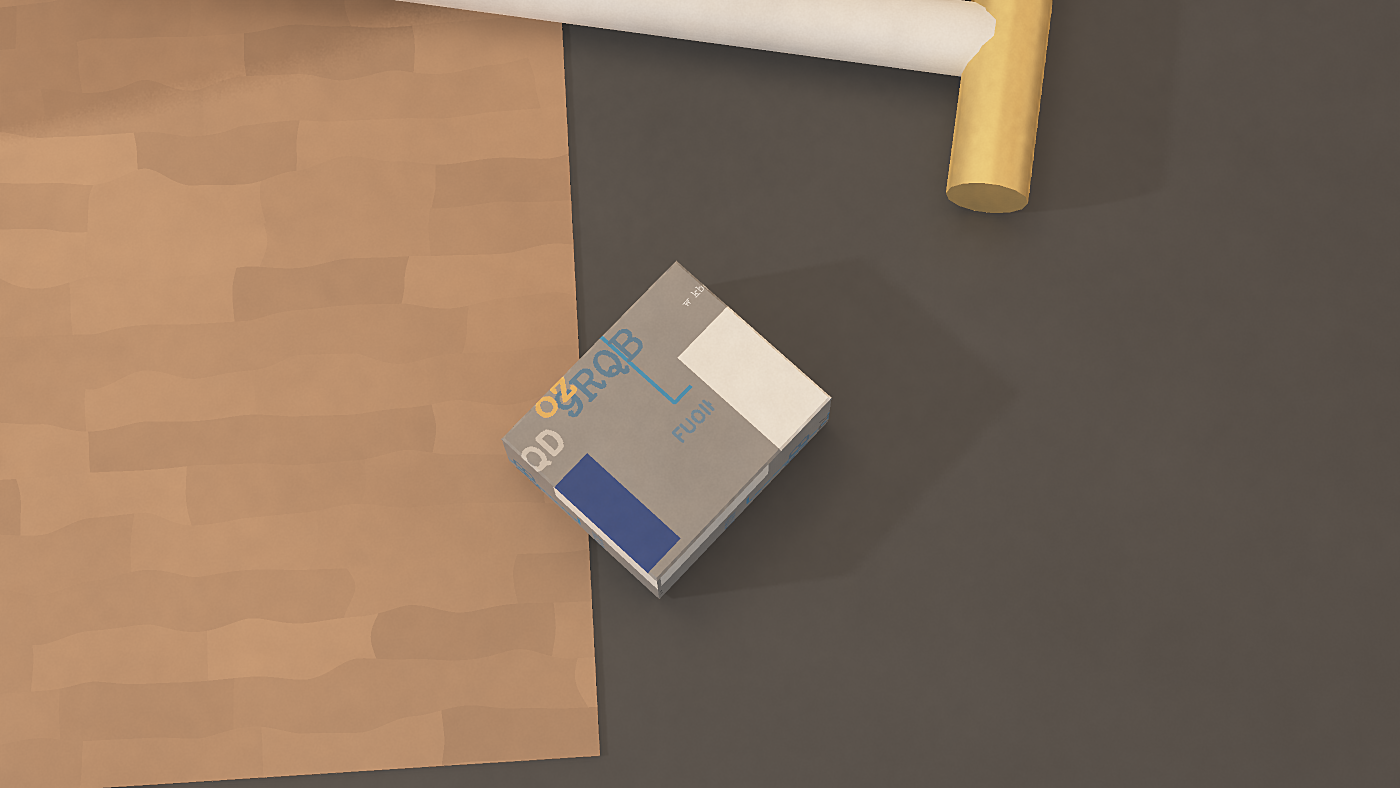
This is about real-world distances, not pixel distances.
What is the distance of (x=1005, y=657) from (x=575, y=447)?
15.2 centimetres

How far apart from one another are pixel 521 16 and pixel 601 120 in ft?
0.145

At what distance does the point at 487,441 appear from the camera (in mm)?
801

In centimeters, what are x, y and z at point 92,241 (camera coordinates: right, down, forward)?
(-20.2, -5.1, 82.1)

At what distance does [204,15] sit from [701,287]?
204 mm

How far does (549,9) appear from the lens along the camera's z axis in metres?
0.822

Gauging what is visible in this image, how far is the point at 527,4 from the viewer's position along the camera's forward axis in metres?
0.822

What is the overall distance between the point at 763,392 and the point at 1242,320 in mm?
165

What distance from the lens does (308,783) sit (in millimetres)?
773

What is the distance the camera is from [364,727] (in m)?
0.776

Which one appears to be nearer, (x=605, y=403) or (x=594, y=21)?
(x=605, y=403)

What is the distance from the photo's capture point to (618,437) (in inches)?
30.29

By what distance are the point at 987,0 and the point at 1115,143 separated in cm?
6.5

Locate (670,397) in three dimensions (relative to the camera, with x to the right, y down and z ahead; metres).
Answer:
(-0.009, 0.001, 0.773)

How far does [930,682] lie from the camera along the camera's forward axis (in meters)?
0.779

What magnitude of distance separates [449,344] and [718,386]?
96 millimetres

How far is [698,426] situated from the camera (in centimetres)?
77.0

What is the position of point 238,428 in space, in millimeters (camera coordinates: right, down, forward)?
(-150, 11, 803)

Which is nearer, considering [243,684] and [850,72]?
[243,684]

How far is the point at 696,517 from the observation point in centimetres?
76.2
